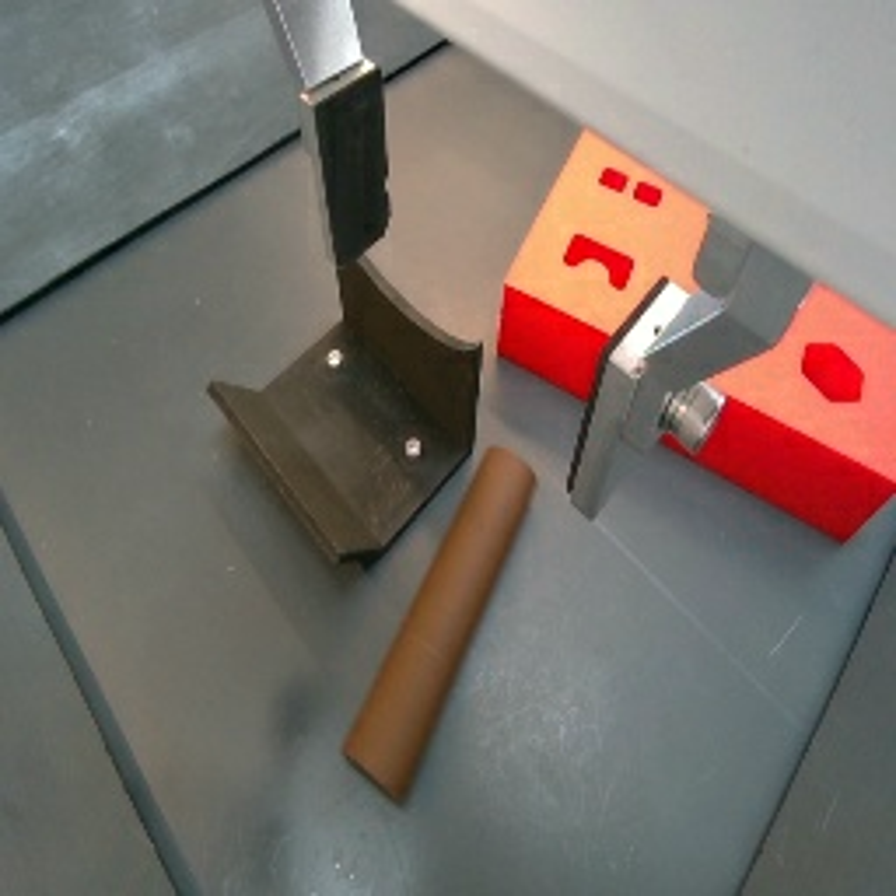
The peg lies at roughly 27 cm from the camera.
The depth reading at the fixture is 34 cm.
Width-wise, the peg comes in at 3 cm.
